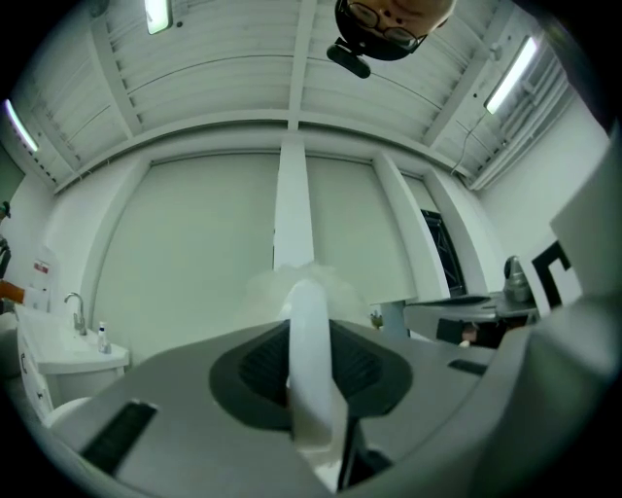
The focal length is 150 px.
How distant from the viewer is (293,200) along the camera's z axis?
0.857 metres

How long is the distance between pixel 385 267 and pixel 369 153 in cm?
126.9

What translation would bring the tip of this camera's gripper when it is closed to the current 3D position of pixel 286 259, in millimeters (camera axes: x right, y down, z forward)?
(-125, -3, 591)

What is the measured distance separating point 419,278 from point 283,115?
5.875 ft

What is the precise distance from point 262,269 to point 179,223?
2.373 feet

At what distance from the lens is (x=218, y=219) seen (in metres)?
0.893

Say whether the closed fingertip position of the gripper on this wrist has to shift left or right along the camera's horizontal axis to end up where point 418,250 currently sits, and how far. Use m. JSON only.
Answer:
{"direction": "right", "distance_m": 0.788}

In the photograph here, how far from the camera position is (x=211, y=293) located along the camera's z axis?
27.75 inches

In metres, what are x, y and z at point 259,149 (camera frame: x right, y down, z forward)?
(-0.499, -0.987, 1.245)

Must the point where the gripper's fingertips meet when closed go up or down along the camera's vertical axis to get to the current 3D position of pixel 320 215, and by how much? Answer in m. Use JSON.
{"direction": "up", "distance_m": 0.295}

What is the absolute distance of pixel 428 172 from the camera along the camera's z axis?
152.5cm

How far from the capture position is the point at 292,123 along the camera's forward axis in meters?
1.136

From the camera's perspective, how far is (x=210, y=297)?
0.695 meters

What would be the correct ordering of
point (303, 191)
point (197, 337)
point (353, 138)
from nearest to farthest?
point (197, 337), point (303, 191), point (353, 138)

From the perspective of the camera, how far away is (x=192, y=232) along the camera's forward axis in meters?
0.821

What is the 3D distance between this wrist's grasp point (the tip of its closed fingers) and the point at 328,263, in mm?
793

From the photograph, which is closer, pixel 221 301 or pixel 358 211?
pixel 221 301

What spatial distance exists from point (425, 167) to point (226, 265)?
2.405 m

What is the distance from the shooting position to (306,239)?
764 millimetres

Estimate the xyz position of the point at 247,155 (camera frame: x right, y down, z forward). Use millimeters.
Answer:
(-615, -915, 1221)

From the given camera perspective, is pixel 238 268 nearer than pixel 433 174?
Yes

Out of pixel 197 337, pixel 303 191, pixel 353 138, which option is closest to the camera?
pixel 197 337

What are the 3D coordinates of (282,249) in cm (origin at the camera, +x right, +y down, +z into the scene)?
(-13.9, 0.3, 71.7)

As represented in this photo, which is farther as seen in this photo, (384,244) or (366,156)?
(366,156)

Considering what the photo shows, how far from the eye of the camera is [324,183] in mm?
1196

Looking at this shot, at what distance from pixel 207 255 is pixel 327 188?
102.0 centimetres

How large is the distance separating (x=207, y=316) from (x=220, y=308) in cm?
8.6
